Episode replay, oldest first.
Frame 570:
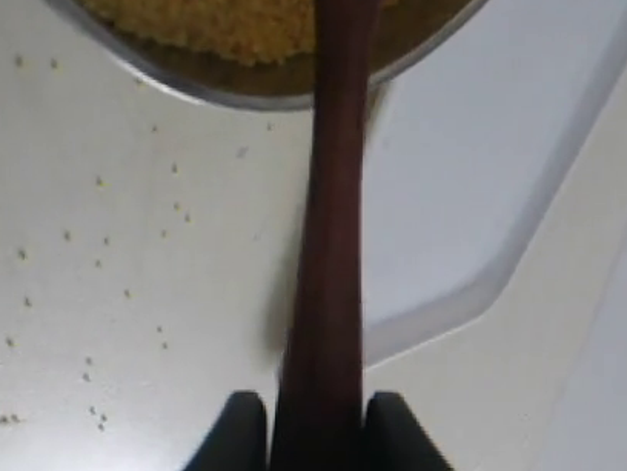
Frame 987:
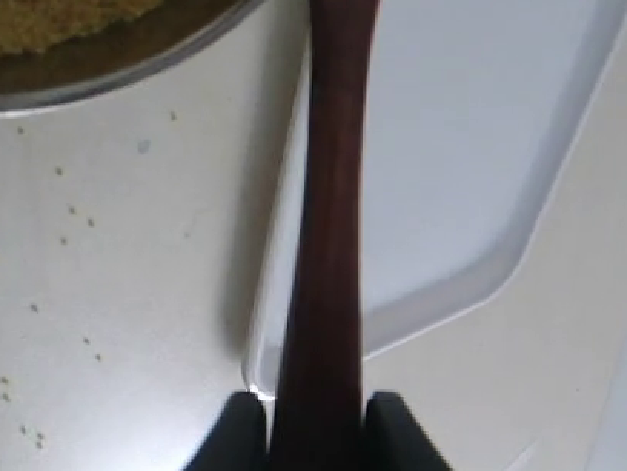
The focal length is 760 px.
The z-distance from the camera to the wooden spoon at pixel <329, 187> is 107 mm.
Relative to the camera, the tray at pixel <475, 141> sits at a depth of 333 mm.
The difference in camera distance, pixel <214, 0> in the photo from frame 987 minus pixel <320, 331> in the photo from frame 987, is 26 mm.
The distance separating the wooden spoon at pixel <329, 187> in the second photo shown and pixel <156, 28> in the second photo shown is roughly 45 mm.
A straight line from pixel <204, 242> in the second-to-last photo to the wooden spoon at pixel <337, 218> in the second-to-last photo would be 142 mm long.
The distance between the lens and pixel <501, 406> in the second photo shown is 559 mm.
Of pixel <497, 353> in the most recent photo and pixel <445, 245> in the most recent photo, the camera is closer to pixel <445, 245> in the most recent photo.
